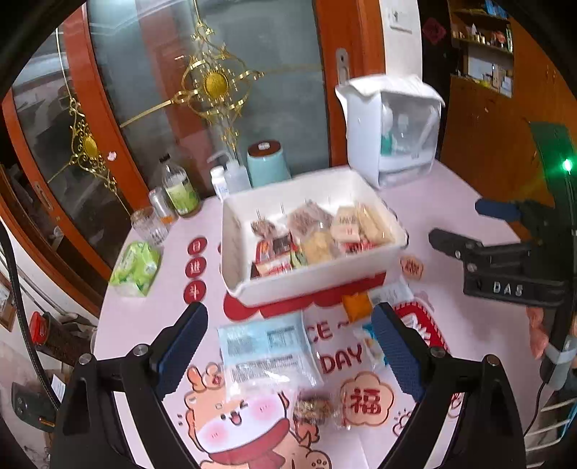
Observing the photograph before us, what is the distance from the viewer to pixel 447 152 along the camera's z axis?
5.454 feet

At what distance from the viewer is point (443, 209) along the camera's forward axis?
1.581 ft

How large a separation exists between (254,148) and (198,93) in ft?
0.73

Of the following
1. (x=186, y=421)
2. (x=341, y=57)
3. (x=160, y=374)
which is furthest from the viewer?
(x=341, y=57)

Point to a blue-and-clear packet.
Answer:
(266,346)

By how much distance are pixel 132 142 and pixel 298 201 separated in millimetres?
514

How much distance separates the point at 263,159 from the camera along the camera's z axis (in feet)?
1.69

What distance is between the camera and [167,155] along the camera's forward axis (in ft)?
1.56

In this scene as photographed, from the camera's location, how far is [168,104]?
1.444ft

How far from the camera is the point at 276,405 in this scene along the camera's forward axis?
26.5 cm

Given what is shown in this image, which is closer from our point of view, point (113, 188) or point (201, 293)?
point (201, 293)

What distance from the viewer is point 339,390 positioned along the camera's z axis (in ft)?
0.88

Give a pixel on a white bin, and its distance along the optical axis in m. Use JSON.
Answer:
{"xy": [306, 285], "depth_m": 0.359}

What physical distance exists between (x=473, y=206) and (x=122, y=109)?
3.403ft

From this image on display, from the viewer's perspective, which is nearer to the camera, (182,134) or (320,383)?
(320,383)

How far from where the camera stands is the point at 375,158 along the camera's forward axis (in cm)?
47.7

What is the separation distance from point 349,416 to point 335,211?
43.5cm

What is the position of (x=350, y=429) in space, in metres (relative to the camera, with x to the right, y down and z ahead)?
(0.091, 0.262, 0.223)

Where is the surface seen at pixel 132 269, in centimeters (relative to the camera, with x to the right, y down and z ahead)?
(-36.7, 5.9, 43.3)
